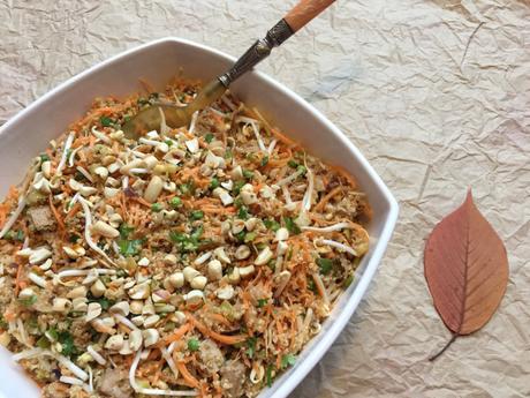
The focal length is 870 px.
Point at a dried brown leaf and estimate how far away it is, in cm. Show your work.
Pixel: (466, 270)
Edge pixels: (466, 333), (468, 193)
Size in the image = √((468 − 466)² + (333 − 193)²) = 140 px
Real size ≈ 8.9 cm
Distance from the camera = focal length × real size ÷ size in the image = 870 × 8.9 ÷ 140 = 55.3 cm
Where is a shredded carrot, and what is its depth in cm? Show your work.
Pixel: (216, 333)
Edge pixels: (188, 318), (241, 342)
Size in the image = √((241 − 188)² + (342 − 318)²) = 58 px
Real size ≈ 3.1 cm
Distance from the camera = focal length × real size ÷ size in the image = 870 × 3.1 ÷ 58 = 46.5 cm
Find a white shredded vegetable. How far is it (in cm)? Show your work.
Pixel: (152, 390)
Edge pixels: (129, 369), (194, 396)
Size in the image = √((194 − 129)² + (396 − 369)²) = 70 px
Real size ≈ 3.6 cm
Distance from the camera = focal length × real size ÷ size in the image = 870 × 3.6 ÷ 70 = 44.7 cm
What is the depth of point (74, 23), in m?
0.623
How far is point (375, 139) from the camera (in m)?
0.584
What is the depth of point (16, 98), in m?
0.597
